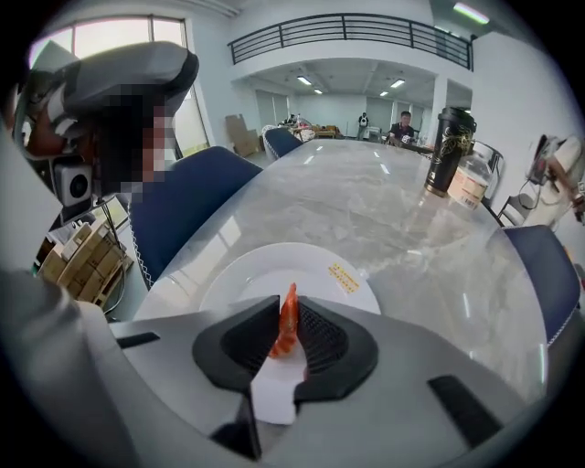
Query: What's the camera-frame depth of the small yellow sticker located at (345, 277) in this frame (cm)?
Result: It's about 12.2 cm away.
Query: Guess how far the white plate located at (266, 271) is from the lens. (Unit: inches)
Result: 5.6 in from the camera.
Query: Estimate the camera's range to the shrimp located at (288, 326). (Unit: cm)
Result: Maybe 9.4 cm.
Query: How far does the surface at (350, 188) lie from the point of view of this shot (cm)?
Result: Somewhere near 25.0 cm.
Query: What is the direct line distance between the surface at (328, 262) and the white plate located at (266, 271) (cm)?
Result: It's about 6.6 cm.
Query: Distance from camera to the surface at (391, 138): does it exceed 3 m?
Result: No
